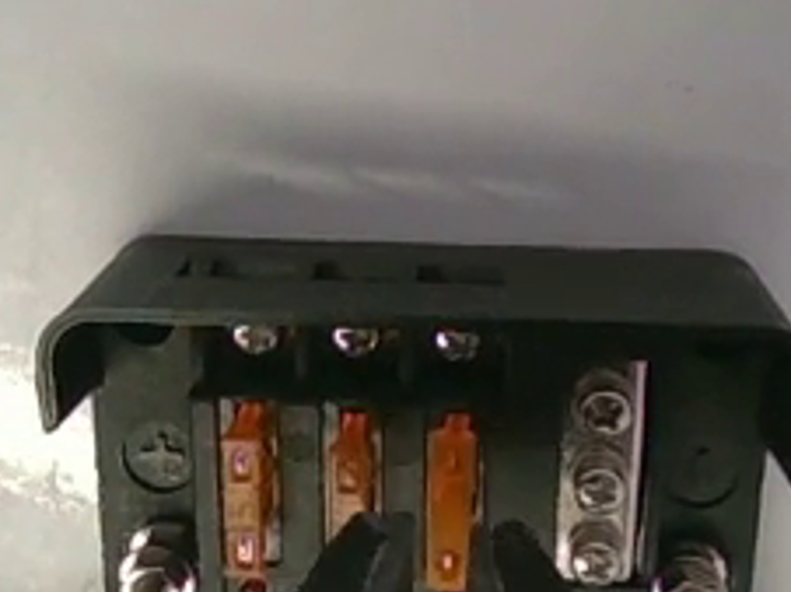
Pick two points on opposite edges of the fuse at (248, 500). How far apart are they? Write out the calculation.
Actual size ≈ 2.2 cm
Opposite edges: (248, 401), (248, 576)
Size in pixels = 576 - 401 = 175 px
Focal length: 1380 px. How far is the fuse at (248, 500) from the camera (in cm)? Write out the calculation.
Depth = focal length * actual size / size in pixels = 1380 * 2.2 / 175 = 17.3 cm
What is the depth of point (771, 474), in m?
0.193
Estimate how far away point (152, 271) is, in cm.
17.0
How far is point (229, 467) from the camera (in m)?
0.164
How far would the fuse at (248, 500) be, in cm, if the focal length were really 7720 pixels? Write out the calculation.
Depth = focal length * actual size / size in pixels = 7720 * 2.2 / 175 = 97.1 cm
